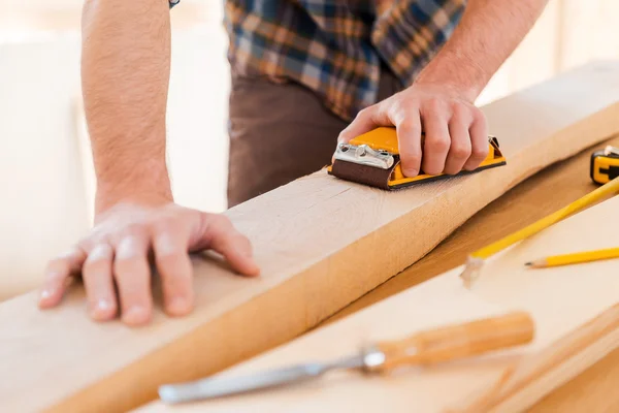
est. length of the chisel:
0.261 meters
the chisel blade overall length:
0.141 meters
